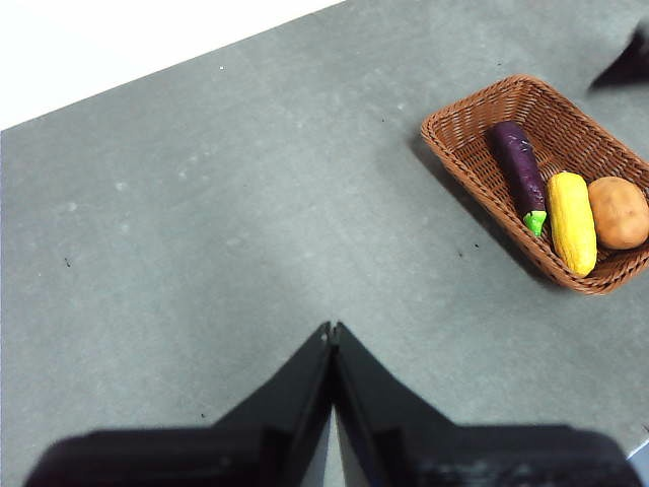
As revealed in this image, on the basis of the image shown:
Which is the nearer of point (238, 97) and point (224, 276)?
point (224, 276)

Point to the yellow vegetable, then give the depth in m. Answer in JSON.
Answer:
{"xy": [572, 221], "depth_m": 0.511}

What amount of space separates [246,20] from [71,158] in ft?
1.165

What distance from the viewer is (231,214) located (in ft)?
1.954

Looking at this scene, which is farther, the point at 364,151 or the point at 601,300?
the point at 364,151

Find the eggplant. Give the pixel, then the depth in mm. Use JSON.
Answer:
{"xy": [518, 167], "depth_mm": 573}

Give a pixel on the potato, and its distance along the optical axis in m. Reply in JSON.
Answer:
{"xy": [619, 212], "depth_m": 0.507}

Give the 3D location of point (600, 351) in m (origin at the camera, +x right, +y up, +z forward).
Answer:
(0.286, -0.114, 0.493)

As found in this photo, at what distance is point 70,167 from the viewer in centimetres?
64.4

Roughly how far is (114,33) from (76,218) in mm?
280

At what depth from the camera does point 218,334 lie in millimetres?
509

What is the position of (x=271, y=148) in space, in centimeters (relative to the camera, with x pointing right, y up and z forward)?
(-8.7, 13.6, 65.5)

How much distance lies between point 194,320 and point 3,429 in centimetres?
21.0

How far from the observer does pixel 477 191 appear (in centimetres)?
54.5

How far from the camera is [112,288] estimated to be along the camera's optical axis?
0.542m

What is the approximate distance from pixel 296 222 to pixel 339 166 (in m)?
0.107

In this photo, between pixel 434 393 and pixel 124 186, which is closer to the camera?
pixel 434 393

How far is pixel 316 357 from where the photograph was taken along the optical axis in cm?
10.5

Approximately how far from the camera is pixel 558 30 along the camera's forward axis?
787mm

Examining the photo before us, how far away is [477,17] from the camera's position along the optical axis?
2.665 ft
